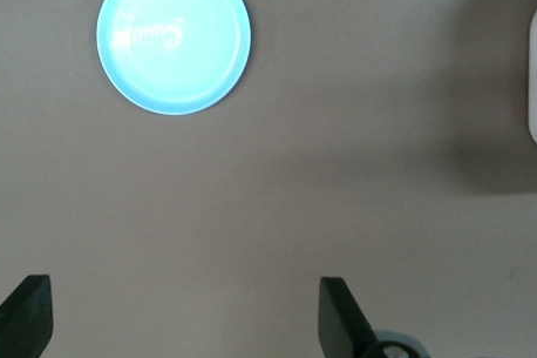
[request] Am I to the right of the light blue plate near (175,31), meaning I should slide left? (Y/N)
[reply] Y
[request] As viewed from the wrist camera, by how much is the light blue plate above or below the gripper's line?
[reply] up: 14.8 centimeters
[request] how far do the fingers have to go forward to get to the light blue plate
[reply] around 40.5 centimeters
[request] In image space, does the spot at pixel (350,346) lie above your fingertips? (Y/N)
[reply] N
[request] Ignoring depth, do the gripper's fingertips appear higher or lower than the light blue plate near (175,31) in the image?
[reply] lower
